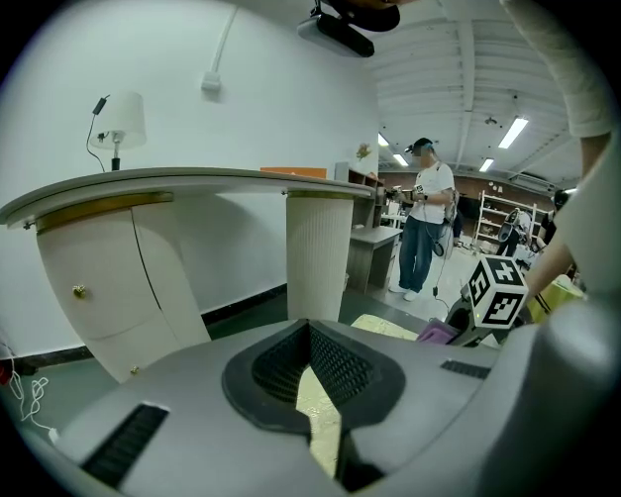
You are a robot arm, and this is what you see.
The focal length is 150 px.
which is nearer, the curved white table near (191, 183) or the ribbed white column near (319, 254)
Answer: The curved white table
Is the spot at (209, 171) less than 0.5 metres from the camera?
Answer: Yes
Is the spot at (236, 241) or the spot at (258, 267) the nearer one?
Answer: The spot at (236, 241)
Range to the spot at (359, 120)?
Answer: Approx. 1.261 metres
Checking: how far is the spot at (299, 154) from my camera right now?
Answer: Approx. 0.920 metres
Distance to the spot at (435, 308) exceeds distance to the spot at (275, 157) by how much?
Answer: Approx. 0.530 metres
